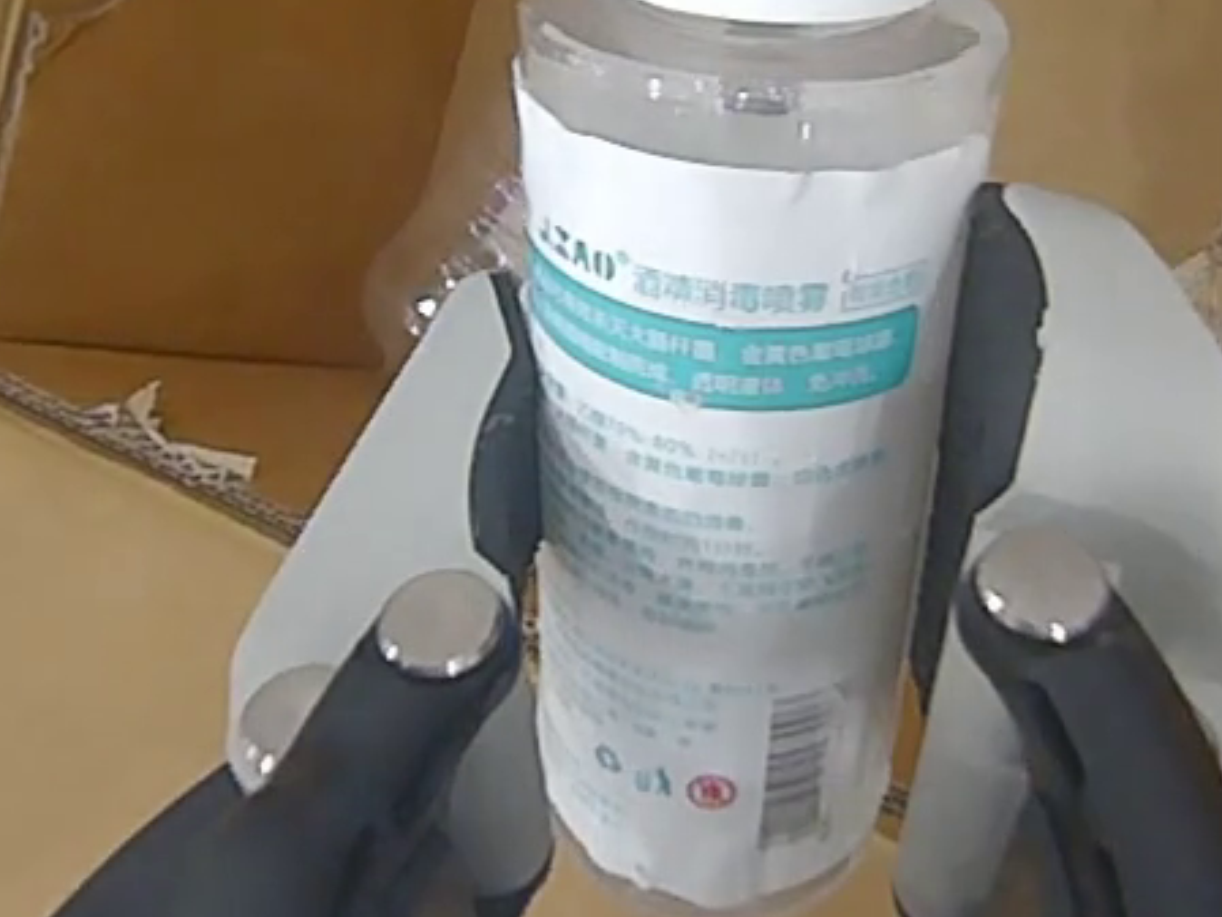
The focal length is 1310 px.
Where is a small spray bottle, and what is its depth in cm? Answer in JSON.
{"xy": [763, 82], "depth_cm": 9.0}
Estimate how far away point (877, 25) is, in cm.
9.5
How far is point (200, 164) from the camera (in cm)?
37.1
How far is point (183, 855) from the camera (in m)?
0.080
